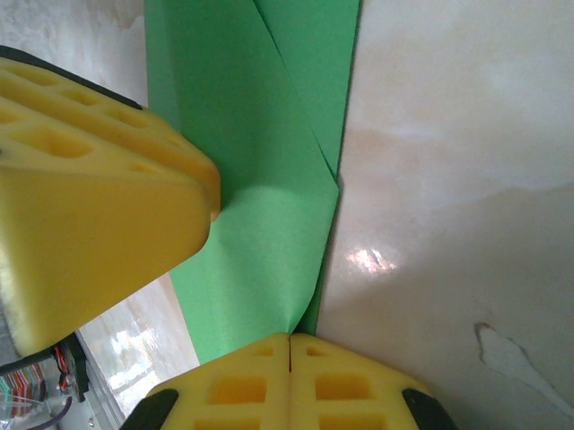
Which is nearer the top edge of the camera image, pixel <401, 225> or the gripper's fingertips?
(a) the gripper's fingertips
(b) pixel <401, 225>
(b) pixel <401, 225>

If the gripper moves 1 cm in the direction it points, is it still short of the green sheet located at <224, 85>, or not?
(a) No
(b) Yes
(b) Yes

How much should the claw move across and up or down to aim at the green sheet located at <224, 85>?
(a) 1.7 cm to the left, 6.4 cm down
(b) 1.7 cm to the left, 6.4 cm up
(b) 1.7 cm to the left, 6.4 cm up

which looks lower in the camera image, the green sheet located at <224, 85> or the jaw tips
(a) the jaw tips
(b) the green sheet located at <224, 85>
(a) the jaw tips

